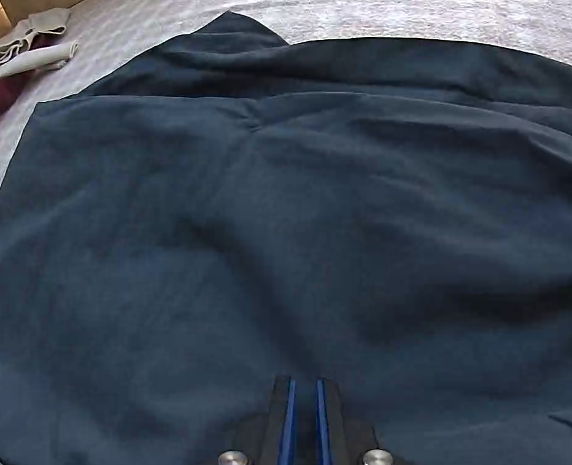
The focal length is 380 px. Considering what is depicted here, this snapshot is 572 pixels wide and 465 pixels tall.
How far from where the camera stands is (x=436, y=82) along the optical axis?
15.7cm

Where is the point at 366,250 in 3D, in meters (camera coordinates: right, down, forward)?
(0.027, 0.006, 0.127)

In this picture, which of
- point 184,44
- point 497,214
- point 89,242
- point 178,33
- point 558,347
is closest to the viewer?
point 558,347

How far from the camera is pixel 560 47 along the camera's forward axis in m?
0.176

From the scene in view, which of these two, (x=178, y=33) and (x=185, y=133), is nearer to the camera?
(x=185, y=133)

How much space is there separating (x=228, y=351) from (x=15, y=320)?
0.458ft

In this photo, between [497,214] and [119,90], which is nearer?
[497,214]

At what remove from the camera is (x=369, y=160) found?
5.61 inches

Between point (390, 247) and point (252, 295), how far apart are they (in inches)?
2.02

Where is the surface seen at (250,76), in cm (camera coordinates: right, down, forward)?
(-2.0, -8.5, 19.3)

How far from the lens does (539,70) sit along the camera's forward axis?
14.0cm

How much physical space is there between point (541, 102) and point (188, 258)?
17.0cm

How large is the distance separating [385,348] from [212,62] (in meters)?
0.179

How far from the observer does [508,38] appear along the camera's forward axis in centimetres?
18.7

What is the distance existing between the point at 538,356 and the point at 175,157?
0.171 meters

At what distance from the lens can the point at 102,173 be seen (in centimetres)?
19.1

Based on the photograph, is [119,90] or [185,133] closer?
[185,133]

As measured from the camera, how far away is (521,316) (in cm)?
10.1

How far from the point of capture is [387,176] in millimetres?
136

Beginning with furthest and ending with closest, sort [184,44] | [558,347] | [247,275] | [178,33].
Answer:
1. [178,33]
2. [184,44]
3. [247,275]
4. [558,347]

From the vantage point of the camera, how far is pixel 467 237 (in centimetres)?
11.6

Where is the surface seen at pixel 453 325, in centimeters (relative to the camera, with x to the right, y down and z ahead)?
(5.3, 2.8, 10.9)

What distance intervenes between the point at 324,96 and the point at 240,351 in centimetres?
11.6
